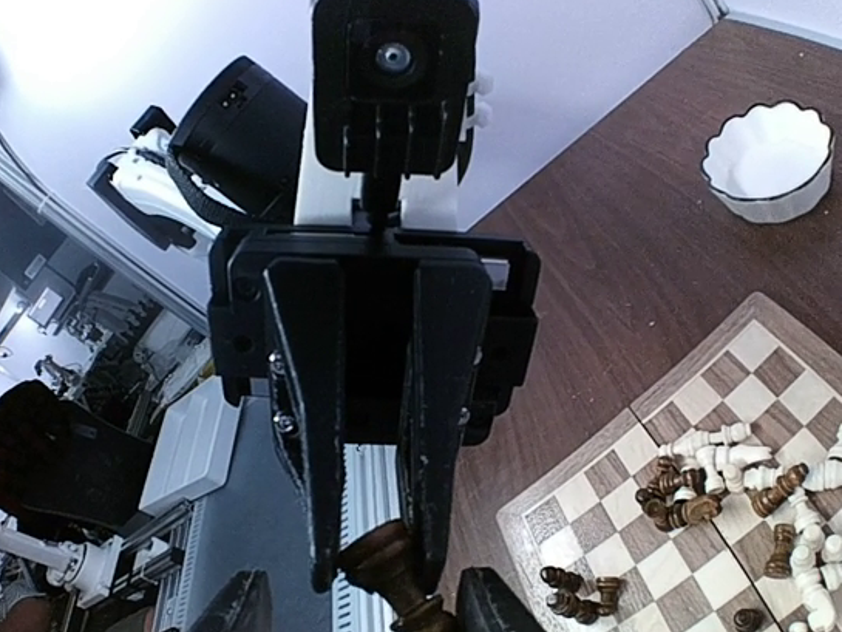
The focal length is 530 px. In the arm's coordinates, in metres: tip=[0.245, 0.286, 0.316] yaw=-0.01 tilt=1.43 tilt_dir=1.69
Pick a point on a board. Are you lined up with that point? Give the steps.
Board: at (765, 373)
Spot straight below the gripper: (363, 596)
Gap right in the image ≈ 0.138 m
Gap up in the image ≈ 0.173 m
Image right, in the arm's axes = (cos(yaw), sin(yaw)) = (cos(-0.01), sin(-0.01)) = (1.000, -0.010)
Image up, in the arm's axes = (-sin(yaw), cos(yaw)) = (0.010, 1.000)
Move = gap right × image right + gap up × image up = 0.138 × (1.000, -0.010) + 0.173 × (0.010, 1.000) = (0.140, 0.172) m
Target = tip + move = (0.245, 0.286) + (0.140, 0.172) = (0.385, 0.458) m
Distance to move = √(0.140² + 0.172²) = 0.222 m
Lined up (within 0.02 m)? 0.222 ≥ 0.02, so no
